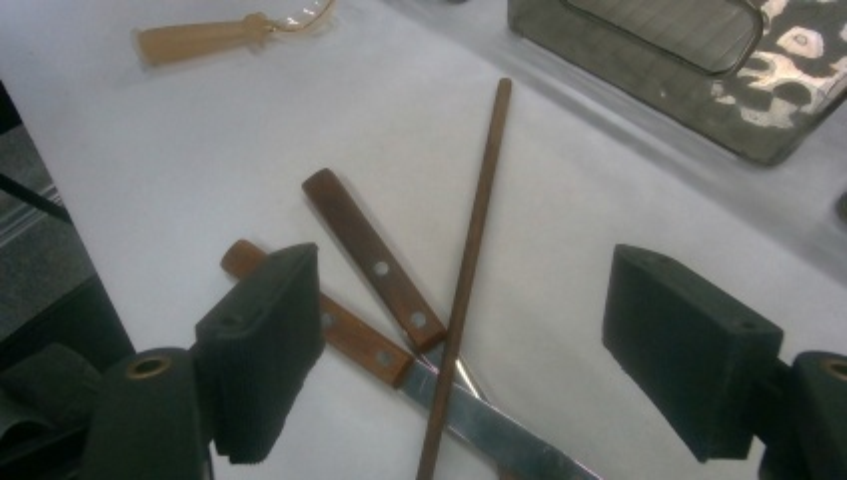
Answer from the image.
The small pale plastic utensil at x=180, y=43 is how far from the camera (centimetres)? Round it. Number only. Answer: 26
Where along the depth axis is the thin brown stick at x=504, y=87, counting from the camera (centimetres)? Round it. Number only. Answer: 22
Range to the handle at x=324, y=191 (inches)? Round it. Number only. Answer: 8
